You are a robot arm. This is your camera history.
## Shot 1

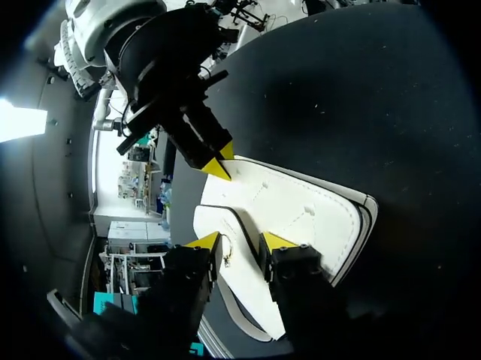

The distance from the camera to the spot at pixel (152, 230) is 365 cm.
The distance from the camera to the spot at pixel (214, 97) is 32 cm.
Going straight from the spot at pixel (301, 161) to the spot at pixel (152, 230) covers 450 cm.
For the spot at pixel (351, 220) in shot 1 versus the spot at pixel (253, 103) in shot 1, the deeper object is the spot at pixel (253, 103) in shot 1.
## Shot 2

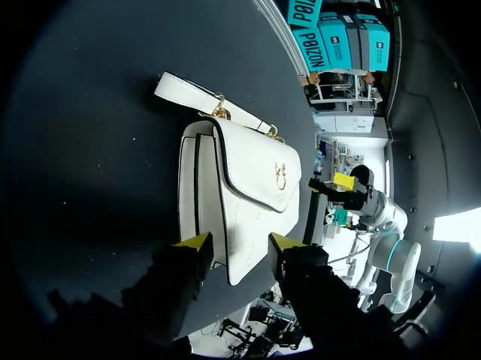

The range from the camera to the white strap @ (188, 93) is 11 cm.
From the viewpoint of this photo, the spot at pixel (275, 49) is 31 cm away.
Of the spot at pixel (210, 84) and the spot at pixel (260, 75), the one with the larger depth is the spot at pixel (260, 75).
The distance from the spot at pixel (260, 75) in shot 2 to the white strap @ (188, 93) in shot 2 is 20 cm.
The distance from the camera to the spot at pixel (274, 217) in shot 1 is 11 cm.
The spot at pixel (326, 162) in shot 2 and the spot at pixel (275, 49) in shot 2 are 466 cm apart.
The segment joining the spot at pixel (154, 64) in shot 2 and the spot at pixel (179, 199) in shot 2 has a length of 12 cm.
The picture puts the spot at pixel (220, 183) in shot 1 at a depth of 20 cm.
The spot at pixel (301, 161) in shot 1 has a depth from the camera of 14 cm.
